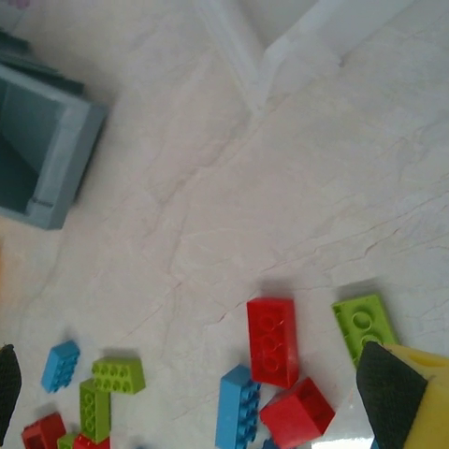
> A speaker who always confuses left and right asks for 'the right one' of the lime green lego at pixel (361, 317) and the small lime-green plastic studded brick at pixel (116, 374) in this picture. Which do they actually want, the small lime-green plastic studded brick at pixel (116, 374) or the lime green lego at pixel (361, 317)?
the small lime-green plastic studded brick
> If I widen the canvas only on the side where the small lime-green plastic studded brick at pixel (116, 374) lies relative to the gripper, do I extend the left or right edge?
left
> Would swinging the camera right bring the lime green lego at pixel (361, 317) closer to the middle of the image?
yes
